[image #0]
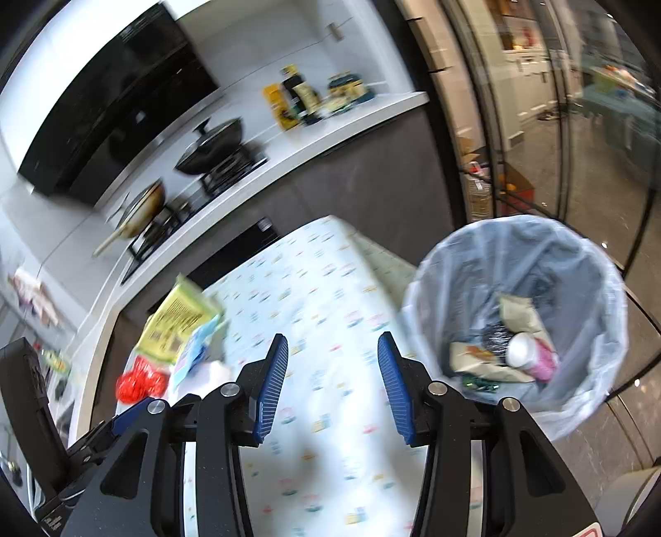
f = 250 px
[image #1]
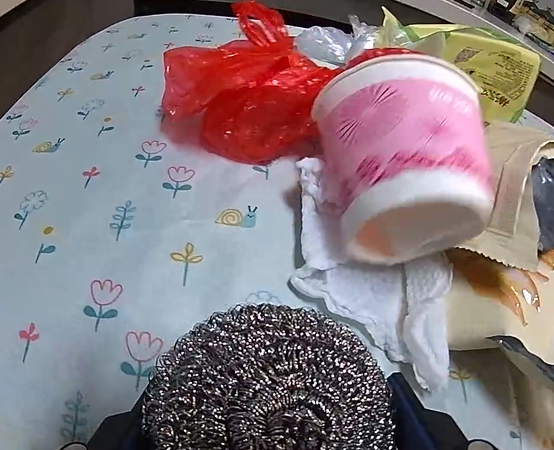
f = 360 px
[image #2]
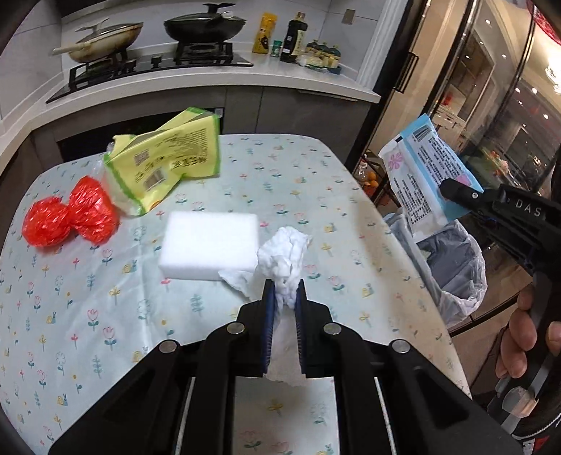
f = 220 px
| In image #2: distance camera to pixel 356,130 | 92.5 centimeters |
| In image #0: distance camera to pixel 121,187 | 91.8 centimeters |
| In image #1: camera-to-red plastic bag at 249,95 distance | 19.2 centimeters |
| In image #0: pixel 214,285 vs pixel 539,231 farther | pixel 214,285 |
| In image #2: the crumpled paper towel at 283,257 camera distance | 13.1 centimeters |
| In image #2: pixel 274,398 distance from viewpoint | 15.7 centimeters |
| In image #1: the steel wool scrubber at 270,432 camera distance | 7.7 centimeters |
